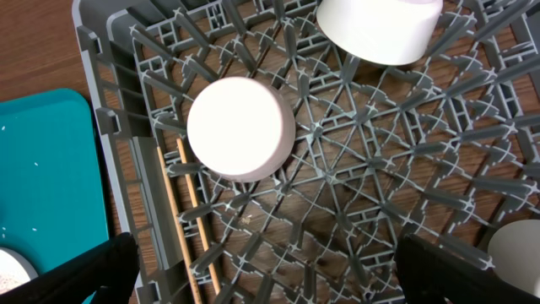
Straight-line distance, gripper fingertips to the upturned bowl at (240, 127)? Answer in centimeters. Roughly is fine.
It's 18 cm.
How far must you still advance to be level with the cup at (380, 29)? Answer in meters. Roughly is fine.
0.19 m along the approach axis.
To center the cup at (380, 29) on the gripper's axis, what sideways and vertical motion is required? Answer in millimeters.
You'd move 97 mm right and 68 mm up.
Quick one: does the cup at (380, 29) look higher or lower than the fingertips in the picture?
The cup at (380, 29) is higher in the picture.
